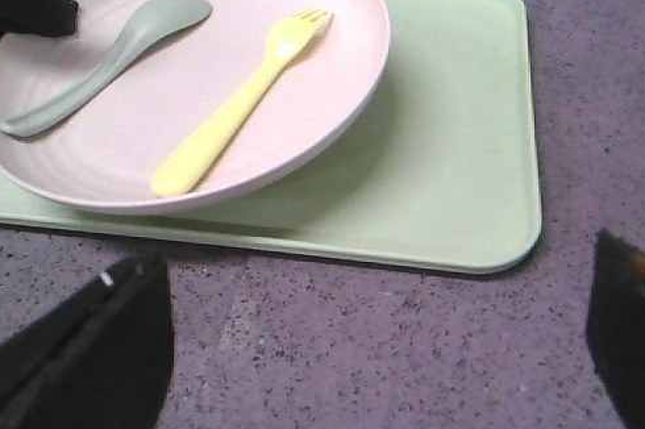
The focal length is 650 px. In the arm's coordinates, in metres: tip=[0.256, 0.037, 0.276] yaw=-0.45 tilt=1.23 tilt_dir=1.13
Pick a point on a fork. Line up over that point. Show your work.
Fork: at (187, 165)
Going straight down, the gripper lands: below the picture
Error right in the picture ~ -0.107 m
Error up in the picture ~ 0.187 m
Picture right, in the arm's axes = (cos(yaw), sin(yaw)) = (cos(-0.45), sin(-0.45)) = (0.900, -0.435)
Picture up, in the arm's axes = (-sin(yaw), cos(yaw)) = (0.435, 0.900)
Move = error right * picture right + error up * picture up = -0.107 * (0.900, -0.435) + 0.187 * (0.435, 0.900) = (-0.015, 0.215) m
Goal = tip + move = (0.256, 0.037) + (-0.015, 0.215) = (0.241, 0.252) m
Length of the move = sqrt((-0.015)**2 + 0.215**2) = 0.216 m
Lined up before the move (within 0.02 m)? 0.216 >= 0.02, so no
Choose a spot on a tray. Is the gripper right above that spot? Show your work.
Tray: at (427, 184)
Going straight down, the gripper lands: below the picture
Error right in the picture ~ 0.024 m
Error up in the picture ~ 0.184 m
Picture right, in the arm's axes = (cos(yaw), sin(yaw)) = (cos(-0.45), sin(-0.45)) = (0.900, -0.435)
Picture up, in the arm's axes = (-sin(yaw), cos(yaw)) = (0.435, 0.900)
Move = error right * picture right + error up * picture up = 0.024 * (0.900, -0.435) + 0.184 * (0.435, 0.900) = (0.102, 0.155) m
Goal = tip + move = (0.256, 0.037) + (0.102, 0.155) = (0.358, 0.192) m
Length of the move = sqrt(0.102**2 + 0.155**2) = 0.186 m
Lined up (within 0.02 m)? 0.186 >= 0.02, so no
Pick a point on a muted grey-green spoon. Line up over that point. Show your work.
Muted grey-green spoon: at (166, 13)
Going straight down, the gripper lands: below the picture
Error right in the picture ~ -0.144 m
Error up in the picture ~ 0.316 m
Picture right, in the arm's axes = (cos(yaw), sin(yaw)) = (cos(-0.45), sin(-0.45)) = (0.900, -0.435)
Picture up, in the arm's axes = (-sin(yaw), cos(yaw)) = (0.435, 0.900)
Move = error right * picture right + error up * picture up = -0.144 * (0.900, -0.435) + 0.316 * (0.435, 0.900) = (0.008, 0.347) m
Goal = tip + move = (0.256, 0.037) + (0.008, 0.347) = (0.264, 0.384) m
Length of the move = sqrt(0.008**2 + 0.347**2) = 0.347 m
Lined up before the move (within 0.02 m)? 0.347 >= 0.02, so no
